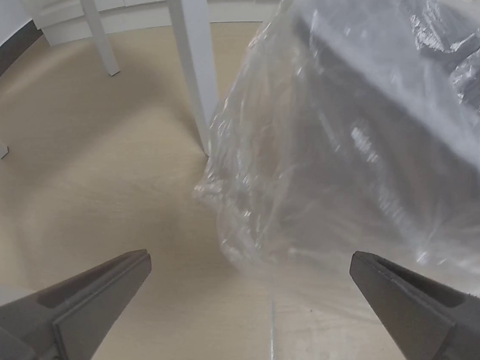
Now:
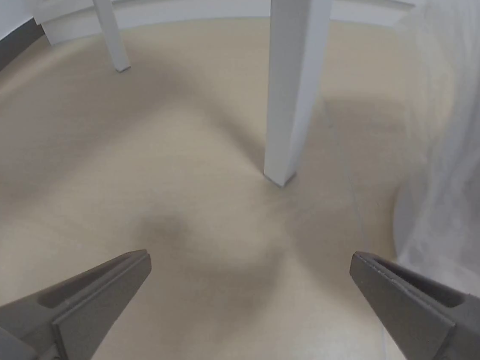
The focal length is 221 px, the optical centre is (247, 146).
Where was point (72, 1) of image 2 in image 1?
[68, 10]
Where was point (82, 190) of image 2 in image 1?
[86, 165]
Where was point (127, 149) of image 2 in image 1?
[116, 136]
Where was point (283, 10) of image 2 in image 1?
[184, 64]
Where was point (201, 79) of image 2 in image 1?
[171, 82]
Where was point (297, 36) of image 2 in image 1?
[192, 77]
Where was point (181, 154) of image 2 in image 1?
[152, 139]
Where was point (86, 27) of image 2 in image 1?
[80, 31]
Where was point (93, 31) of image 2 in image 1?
[86, 35]
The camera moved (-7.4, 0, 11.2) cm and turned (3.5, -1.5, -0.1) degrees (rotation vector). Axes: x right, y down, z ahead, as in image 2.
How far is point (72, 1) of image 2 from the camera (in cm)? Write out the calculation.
Match in image 1: (68, 10)
Lens distortion: too large to triangulate
Estimated depth ≈ 45.9 cm
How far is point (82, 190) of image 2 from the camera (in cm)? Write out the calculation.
Match in image 1: (86, 165)
Lens distortion: too large to triangulate
Estimated depth ≈ 21.1 cm
